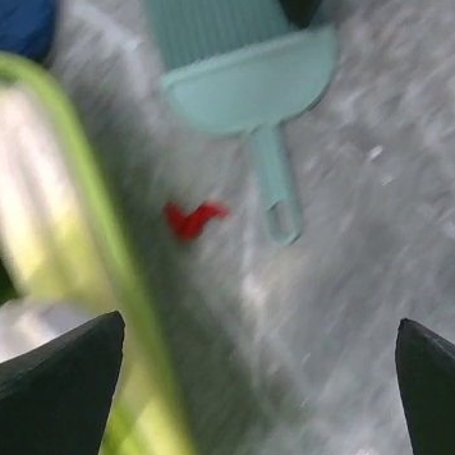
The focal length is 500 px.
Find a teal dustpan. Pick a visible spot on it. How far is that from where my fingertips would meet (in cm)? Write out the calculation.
Where the fingertips would meet: at (258, 330), depth ≈ 14.9 cm
Teal dustpan: at (244, 72), depth ≈ 34.0 cm
Ahead = object depth - fingertip depth = 34.0 - 14.9 = 19.1 cm
Right of the fingertips ≈ -1.7 cm
Down from the fingertips ≈ -15.3 cm
Total distance = sqrt(ahead^2 + right^2 + down^2) = sqrt(19.1^2 + (-1.7)^2 + (-15.3)^2) = 24.5 cm
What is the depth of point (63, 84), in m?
0.360
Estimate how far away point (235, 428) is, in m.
0.342
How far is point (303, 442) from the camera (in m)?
0.335
